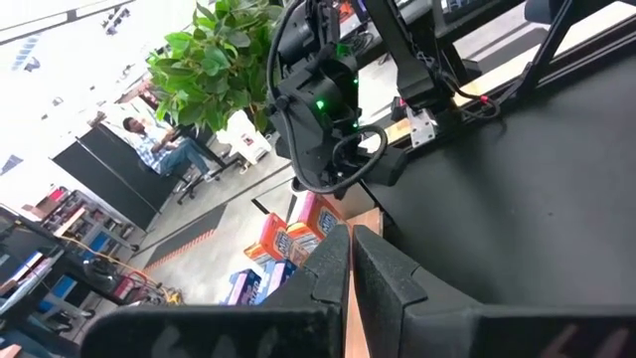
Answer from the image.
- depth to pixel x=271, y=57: 1.2 ft
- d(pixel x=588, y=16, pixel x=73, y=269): 11.6 ft
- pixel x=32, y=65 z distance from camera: 13.4 ft
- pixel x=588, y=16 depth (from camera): 2.0 ft
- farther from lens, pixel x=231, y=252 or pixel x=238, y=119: pixel x=238, y=119
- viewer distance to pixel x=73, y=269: 8.9 ft
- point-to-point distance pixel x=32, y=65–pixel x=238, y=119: 9.2 ft
